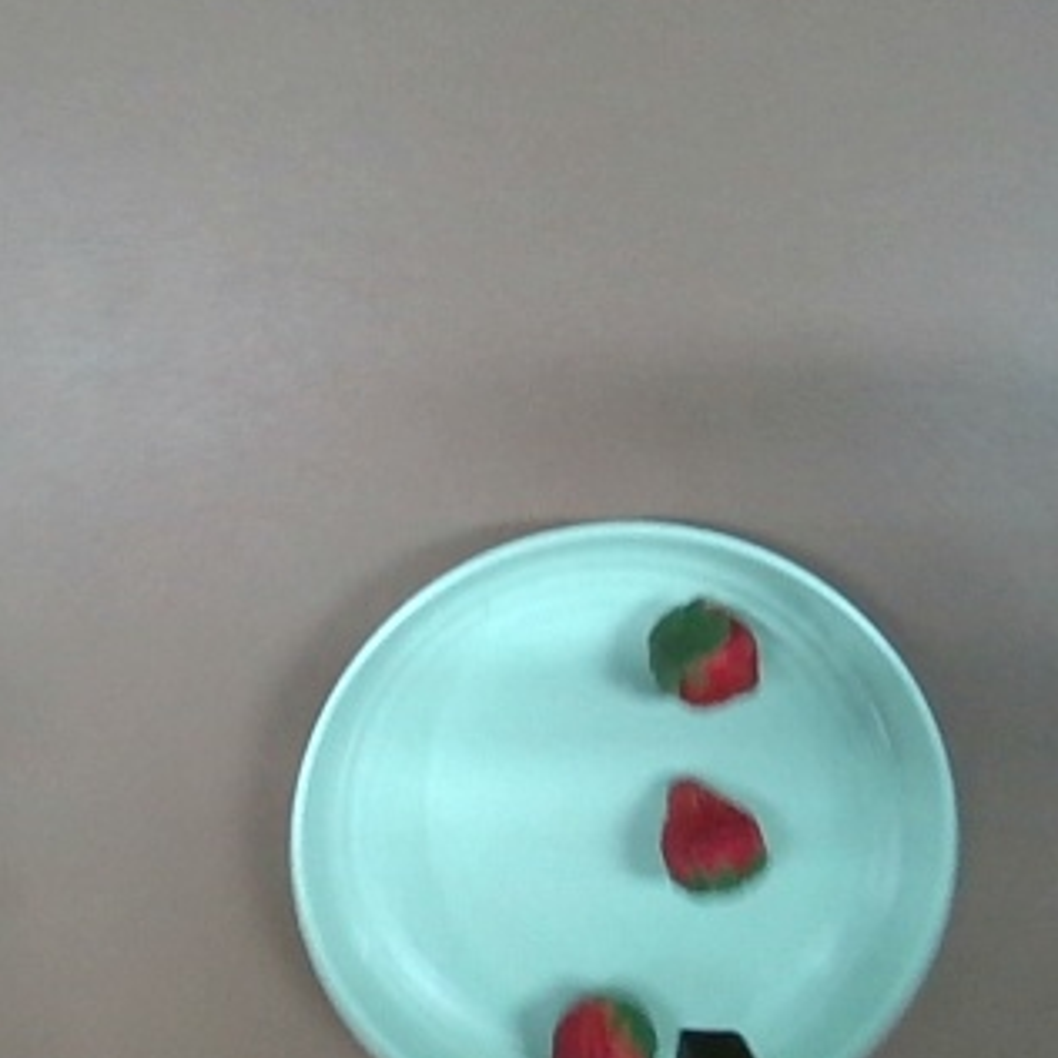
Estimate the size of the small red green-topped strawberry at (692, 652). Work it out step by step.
True size ≈ 3.0 cm
Opposite edges: (651, 652), (758, 652)
Apparent size = 758 − 651 = 107 px
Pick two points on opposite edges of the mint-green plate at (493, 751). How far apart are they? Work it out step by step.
True size ≈ 20.0 cm
Opposite edges: (306, 946), (935, 727)
Apparent size = √((935 − 306)² + (946 − 727)²) = 666 px
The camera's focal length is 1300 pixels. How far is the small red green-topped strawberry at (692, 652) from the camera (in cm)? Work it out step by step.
Depth = focal length × true size / apparent size = 1300 × 3.0 / 107 = 36.4 cm
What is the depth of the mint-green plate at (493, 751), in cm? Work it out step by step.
Depth = focal length × true size / apparent size = 1300 × 20.0 / 666 = 39.0 cm
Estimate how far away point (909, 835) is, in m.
0.40
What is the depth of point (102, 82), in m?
0.38
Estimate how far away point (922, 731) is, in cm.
38.2
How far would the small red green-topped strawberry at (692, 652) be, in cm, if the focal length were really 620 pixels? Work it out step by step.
Depth = focal length × true size / apparent size = 620 × 3.0 / 107 = 17.4 cm
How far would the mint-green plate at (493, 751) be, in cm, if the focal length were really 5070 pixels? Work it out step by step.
Depth = focal length × true size / apparent size = 5070 × 20.0 / 666 = 152.3 cm
